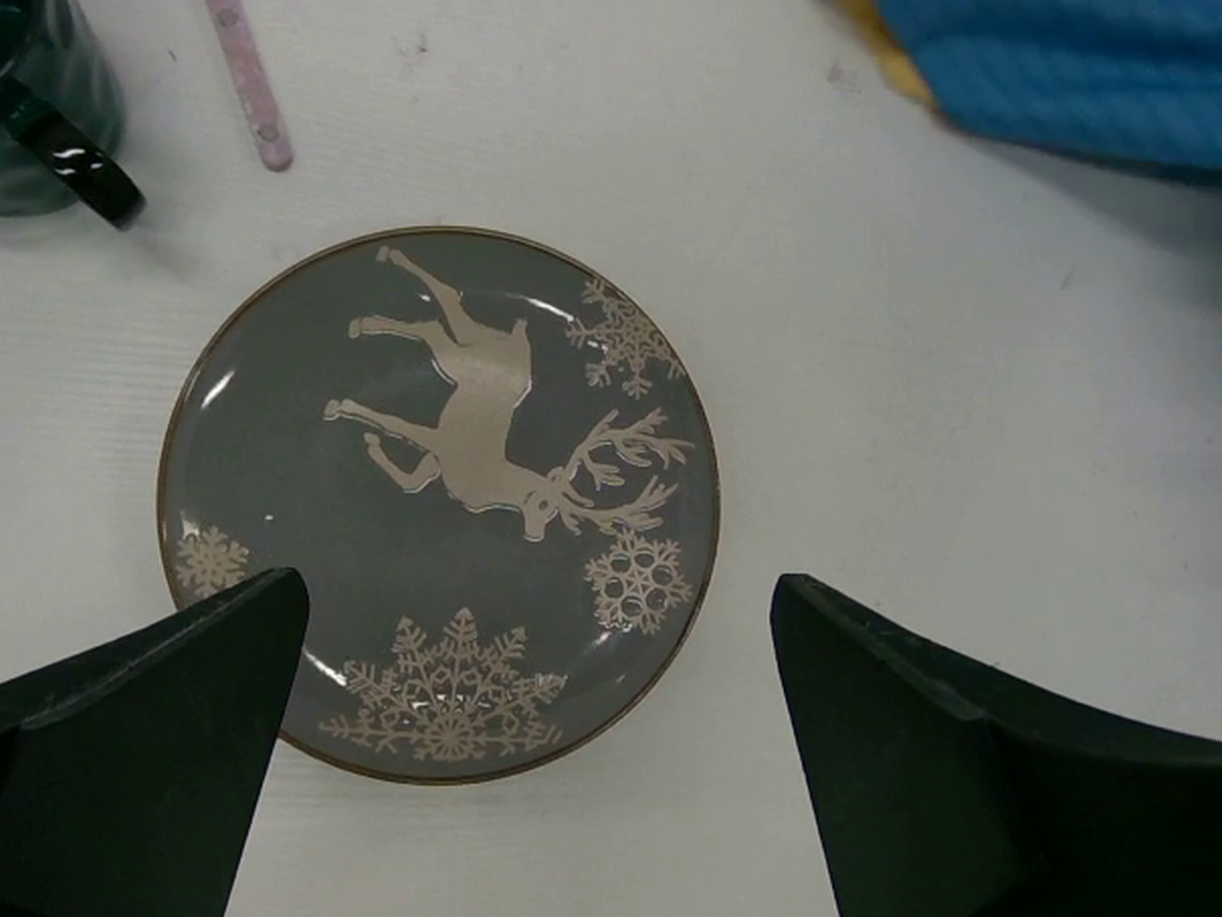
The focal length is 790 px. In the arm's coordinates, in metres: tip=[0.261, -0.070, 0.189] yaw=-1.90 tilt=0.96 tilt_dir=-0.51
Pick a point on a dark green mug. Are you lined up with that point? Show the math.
Dark green mug: pixel (25, 99)
Going straight down, the gripper lands at: (446, 562)
Offset right in the picture ≈ -0.130 m
Offset up in the picture ≈ 0.134 m
Picture right, in the arm's axes = (cos(yaw), sin(yaw)) = (cos(-1.90), sin(-1.90)) = (-0.323, -0.946)
Picture up, in the arm's axes = (-sin(yaw), cos(yaw)) = (0.946, -0.323)
Move = offset right × picture right + offset up × picture up = -0.130 × (-0.323, -0.946) + 0.134 × (0.946, -0.323) = (0.169, 0.080) m
New position = tip + move = (0.261, -0.070) + (0.169, 0.080) = (0.430, 0.010) m
Distance to move = √(0.169² + 0.080²) = 0.187 m
Lined up (within 0.02 m)? 0.187 ≥ 0.02, so no
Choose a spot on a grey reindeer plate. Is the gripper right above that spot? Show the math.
Grey reindeer plate: pixel (443, 423)
Going straight down, the gripper lands at: (446, 562)
Offset right in the picture ≈ -0.003 m
Offset up in the picture ≈ 0.055 m
Picture right, in the arm's axes = (cos(yaw), sin(yaw)) = (cos(-1.90), sin(-1.90)) = (-0.323, -0.946)
Picture up, in the arm's axes = (-sin(yaw), cos(yaw)) = (0.946, -0.323)
Move = offset right × picture right + offset up × picture up = -0.003 × (-0.323, -0.946) + 0.055 × (0.946, -0.323) = (0.053, -0.015) m
New position = tip + move = (0.261, -0.070) + (0.053, -0.015) = (0.314, -0.085) m
Distance to move = √(0.053² + (-0.015)²) = 0.055 m
Lined up (within 0.02 m)? 0.055 ≥ 0.02, so no
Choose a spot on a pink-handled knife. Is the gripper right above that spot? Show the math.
Pink-handled knife: pixel (241, 71)
Going straight down, the gripper lands at: (446, 562)
Offset right in the picture ≈ -0.083 m
Offset up in the picture ≈ 0.188 m
Picture right, in the arm's axes = (cos(yaw), sin(yaw)) = (cos(-1.90), sin(-1.90)) = (-0.323, -0.946)
Picture up, in the arm's axes = (-sin(yaw), cos(yaw)) = (0.946, -0.323)
Move = offset right × picture right + offset up × picture up = -0.083 × (-0.323, -0.946) + 0.188 × (0.946, -0.323) = (0.205, 0.018) m
New position = tip + move = (0.261, -0.070) + (0.205, 0.018) = (0.466, -0.052) m
Distance to move = √(0.205² + 0.018²) = 0.206 m
Lined up (within 0.02 m)? 0.206 ≥ 0.02, so no
